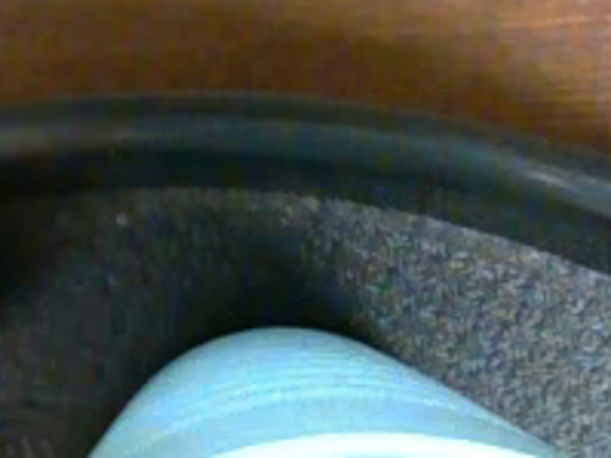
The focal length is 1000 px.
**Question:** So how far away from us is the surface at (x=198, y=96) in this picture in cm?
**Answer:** 14.5

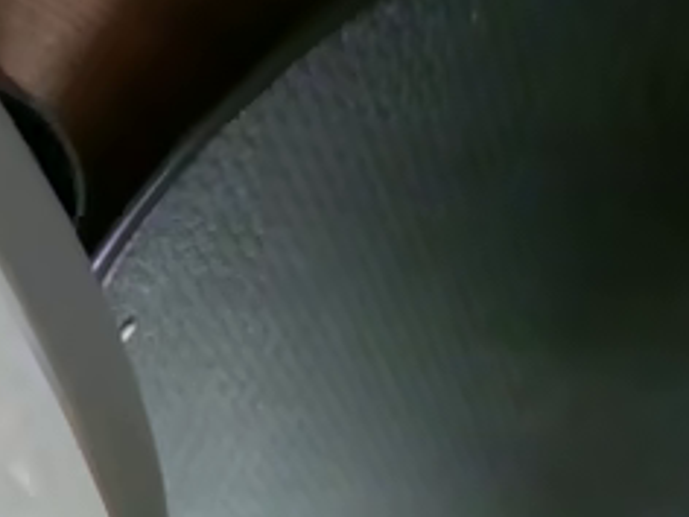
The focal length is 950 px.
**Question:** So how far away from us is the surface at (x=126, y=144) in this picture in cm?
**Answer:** 21.4

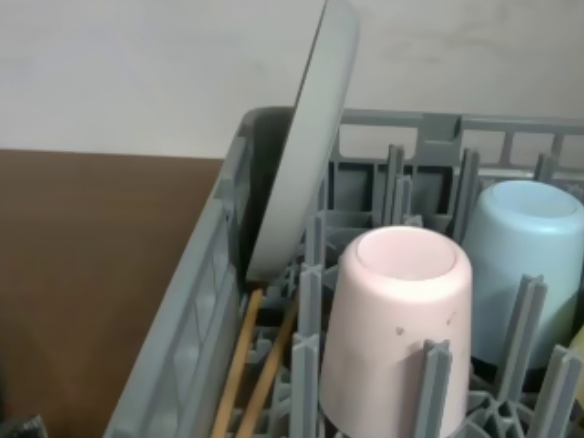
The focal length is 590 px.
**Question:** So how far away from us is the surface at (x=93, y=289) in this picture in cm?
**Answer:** 42.7

